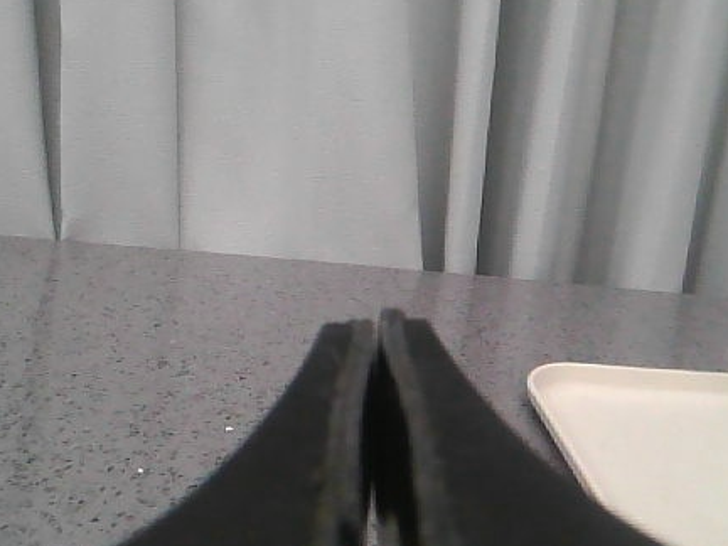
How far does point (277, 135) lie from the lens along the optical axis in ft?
2.05

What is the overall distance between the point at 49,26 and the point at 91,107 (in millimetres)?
65

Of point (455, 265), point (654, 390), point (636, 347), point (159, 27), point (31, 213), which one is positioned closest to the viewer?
point (654, 390)

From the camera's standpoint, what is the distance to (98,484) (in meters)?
0.33

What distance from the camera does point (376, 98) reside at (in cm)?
61.2

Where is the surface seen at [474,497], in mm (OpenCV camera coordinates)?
(9, 19, 73)

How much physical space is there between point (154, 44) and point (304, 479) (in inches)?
21.85

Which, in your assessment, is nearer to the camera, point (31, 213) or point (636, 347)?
point (636, 347)

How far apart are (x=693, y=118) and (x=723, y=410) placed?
27.7cm

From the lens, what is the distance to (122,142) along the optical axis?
0.60 meters

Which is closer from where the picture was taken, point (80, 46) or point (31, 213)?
point (80, 46)

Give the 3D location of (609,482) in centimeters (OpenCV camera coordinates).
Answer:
(10.5, 8.9, 36.5)

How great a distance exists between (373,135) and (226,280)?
15.6 cm

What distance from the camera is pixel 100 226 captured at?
0.63 m

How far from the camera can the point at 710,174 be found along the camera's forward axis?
690 millimetres

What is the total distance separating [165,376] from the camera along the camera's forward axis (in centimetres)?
42.8

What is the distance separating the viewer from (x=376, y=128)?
619 millimetres

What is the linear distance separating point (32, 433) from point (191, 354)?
0.11 metres

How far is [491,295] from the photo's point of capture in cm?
61.0

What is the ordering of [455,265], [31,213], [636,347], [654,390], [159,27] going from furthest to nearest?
[455,265]
[31,213]
[159,27]
[636,347]
[654,390]

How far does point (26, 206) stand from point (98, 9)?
159mm

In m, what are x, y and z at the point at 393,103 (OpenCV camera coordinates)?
(0.022, -0.128, 0.616)
